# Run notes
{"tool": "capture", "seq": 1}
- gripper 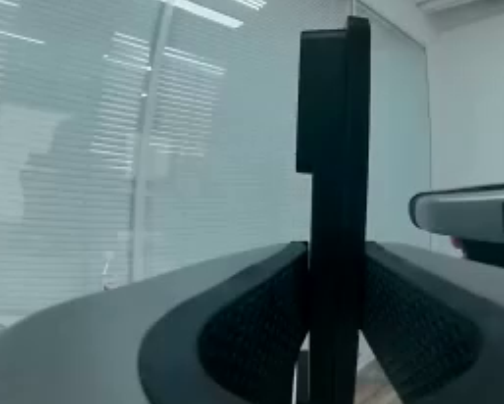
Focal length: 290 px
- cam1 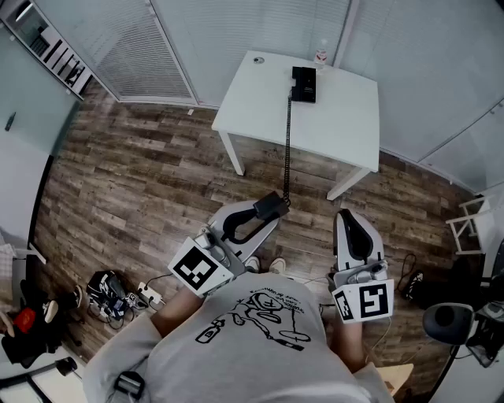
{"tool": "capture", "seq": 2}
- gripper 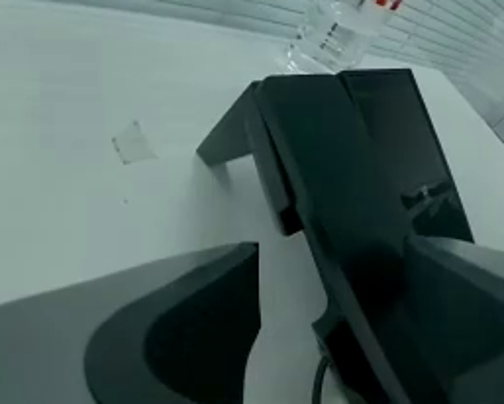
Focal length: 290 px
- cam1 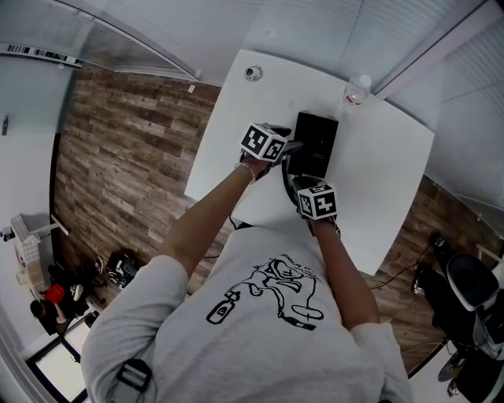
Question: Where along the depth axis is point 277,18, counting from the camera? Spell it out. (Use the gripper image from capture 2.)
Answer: thirty-two centimetres

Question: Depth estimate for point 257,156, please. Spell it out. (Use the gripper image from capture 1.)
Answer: one hundred twenty-eight centimetres

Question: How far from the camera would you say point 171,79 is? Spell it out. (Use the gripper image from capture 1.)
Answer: one hundred four centimetres

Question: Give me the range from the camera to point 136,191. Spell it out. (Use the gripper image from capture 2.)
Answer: eighteen centimetres

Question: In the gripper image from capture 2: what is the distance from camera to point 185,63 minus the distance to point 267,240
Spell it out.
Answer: four centimetres

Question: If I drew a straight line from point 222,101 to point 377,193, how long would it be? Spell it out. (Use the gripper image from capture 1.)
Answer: one hundred fourteen centimetres

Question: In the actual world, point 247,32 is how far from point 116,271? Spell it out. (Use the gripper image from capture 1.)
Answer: one hundred seven centimetres

